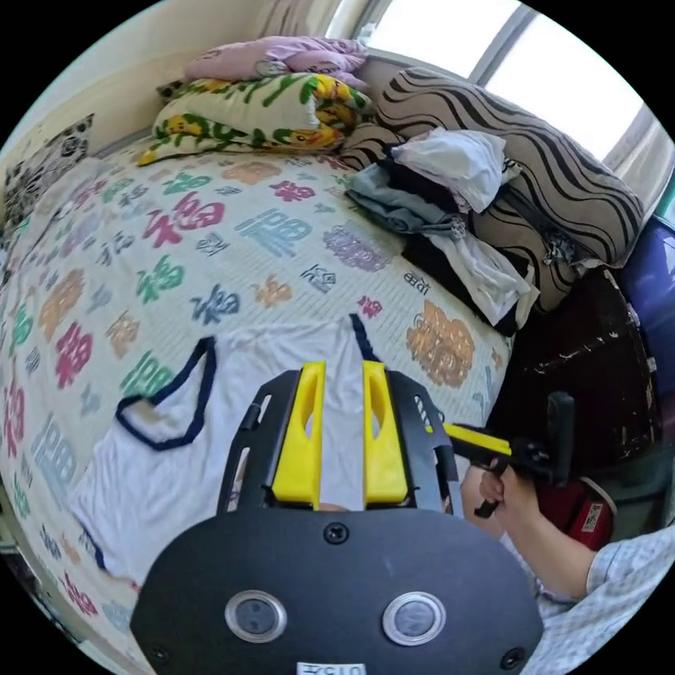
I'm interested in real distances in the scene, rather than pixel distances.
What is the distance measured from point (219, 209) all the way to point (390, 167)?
429mm

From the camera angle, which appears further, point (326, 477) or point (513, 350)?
point (513, 350)

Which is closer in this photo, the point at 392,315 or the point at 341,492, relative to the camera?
the point at 341,492

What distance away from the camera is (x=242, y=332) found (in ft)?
1.029

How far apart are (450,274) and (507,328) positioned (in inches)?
7.85

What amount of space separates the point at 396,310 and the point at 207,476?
399 millimetres

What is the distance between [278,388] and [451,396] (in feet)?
1.153

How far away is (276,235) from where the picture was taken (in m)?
0.422

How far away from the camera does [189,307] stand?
0.309 meters

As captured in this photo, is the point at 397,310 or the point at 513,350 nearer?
the point at 397,310

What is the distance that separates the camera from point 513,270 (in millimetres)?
450

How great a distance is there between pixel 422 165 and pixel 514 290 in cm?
37.6

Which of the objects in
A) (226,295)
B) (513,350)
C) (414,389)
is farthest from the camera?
(513,350)

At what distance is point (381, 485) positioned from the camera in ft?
0.190

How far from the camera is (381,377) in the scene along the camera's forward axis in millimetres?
105

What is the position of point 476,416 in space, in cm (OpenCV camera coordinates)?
(25.9, 14.2, 34.9)

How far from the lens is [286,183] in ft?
1.750

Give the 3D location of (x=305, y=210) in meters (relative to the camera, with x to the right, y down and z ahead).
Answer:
(-0.077, -0.303, 0.486)

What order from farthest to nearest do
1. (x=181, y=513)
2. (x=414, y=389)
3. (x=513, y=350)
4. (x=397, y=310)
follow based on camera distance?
(x=513, y=350) → (x=397, y=310) → (x=181, y=513) → (x=414, y=389)

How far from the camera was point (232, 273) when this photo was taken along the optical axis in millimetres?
355

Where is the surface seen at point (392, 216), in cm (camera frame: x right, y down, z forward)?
(12.3, -28.1, 46.6)

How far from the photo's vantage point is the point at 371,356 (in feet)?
1.144

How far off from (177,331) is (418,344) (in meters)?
0.398
